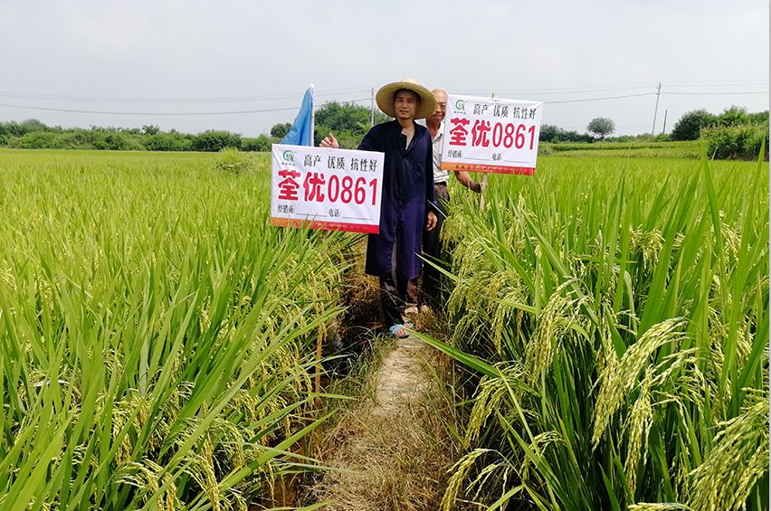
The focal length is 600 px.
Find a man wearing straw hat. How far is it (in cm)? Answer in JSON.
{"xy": [401, 196], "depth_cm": 411.7}
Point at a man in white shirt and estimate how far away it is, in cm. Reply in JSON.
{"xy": [440, 197], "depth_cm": 475.7}
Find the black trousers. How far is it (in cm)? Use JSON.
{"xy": [434, 250], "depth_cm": 473.3}
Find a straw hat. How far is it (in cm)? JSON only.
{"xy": [408, 85], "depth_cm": 387.5}
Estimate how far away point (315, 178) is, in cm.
384.7
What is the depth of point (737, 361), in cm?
175.4
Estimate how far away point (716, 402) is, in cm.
173.1
